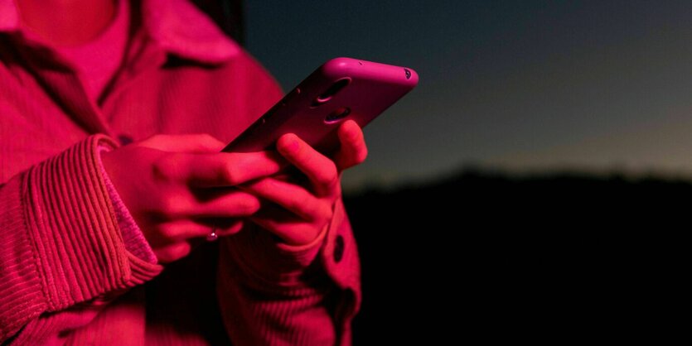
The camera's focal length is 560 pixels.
Q: Compute the depth of the smartphone in camera coordinates.
A: 34 cm.
